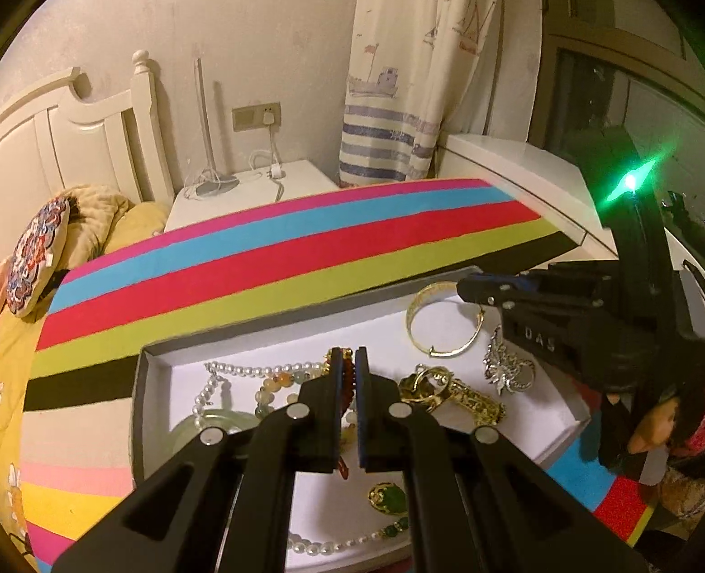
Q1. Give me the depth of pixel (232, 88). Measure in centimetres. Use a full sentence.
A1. Seen from the camera, pixel (232, 88) lies at a depth of 71.8 cm.

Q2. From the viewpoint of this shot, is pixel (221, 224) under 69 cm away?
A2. yes

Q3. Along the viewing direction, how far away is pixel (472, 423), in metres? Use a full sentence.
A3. Pixel (472, 423) has a depth from the camera of 0.164 m.

